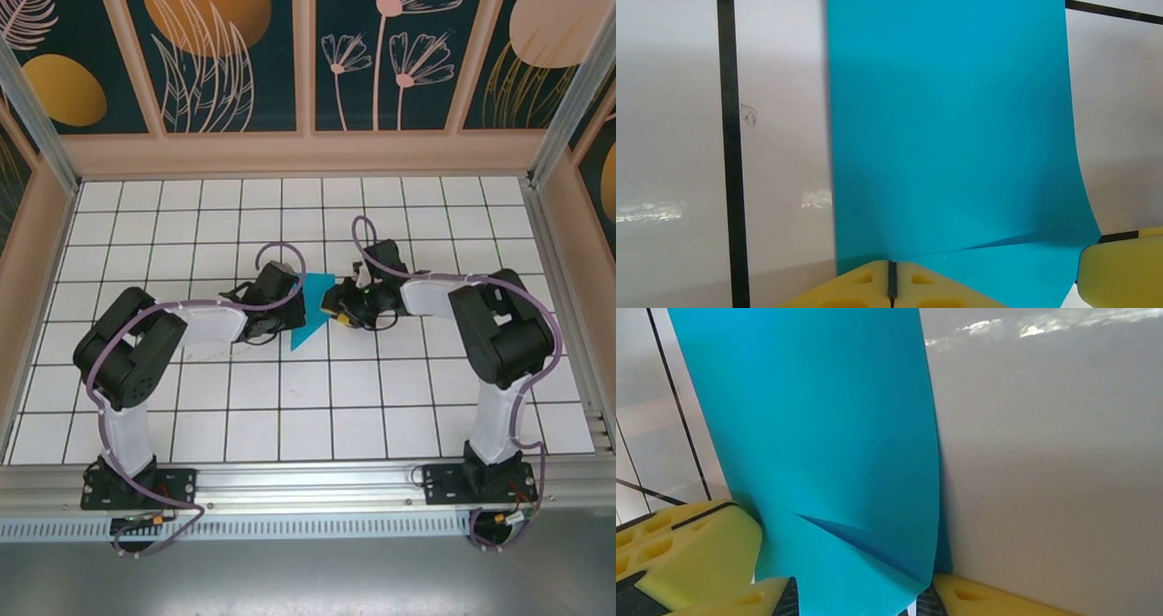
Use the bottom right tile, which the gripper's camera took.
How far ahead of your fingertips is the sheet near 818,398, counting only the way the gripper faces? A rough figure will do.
25 mm
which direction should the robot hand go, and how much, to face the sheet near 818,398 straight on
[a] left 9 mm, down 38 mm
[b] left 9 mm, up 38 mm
b
